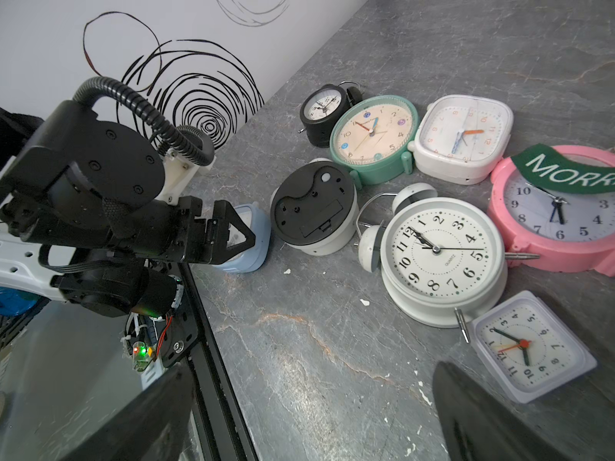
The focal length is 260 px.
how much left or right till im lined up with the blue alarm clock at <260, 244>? Left 3 in.
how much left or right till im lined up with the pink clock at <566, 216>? Right 9 in.
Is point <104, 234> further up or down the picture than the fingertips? Up.
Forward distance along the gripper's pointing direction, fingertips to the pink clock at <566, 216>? 6 in.
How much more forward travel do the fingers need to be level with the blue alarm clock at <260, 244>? 10 in.
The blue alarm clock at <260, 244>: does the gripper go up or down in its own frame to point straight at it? Down.
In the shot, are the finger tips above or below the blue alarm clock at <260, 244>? Below.
